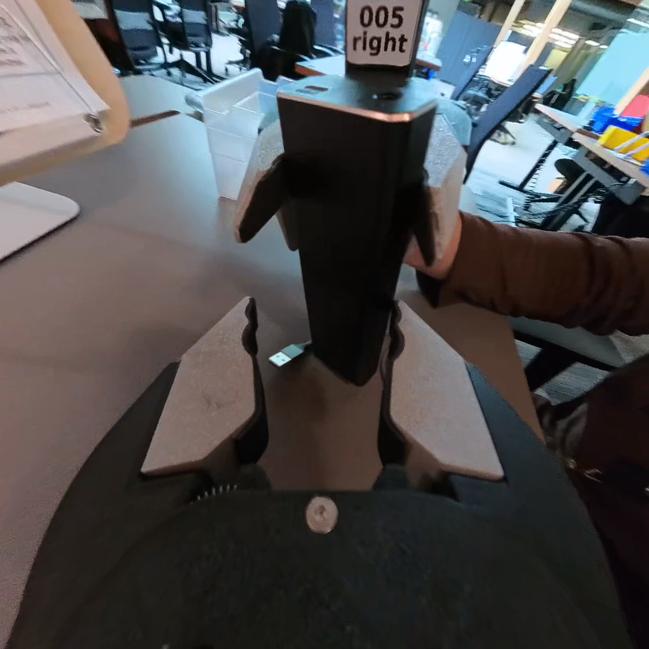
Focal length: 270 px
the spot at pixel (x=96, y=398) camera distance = 16.8 centimetres
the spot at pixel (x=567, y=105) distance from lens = 441.6 centimetres
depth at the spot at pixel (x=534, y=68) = 163.2 centimetres
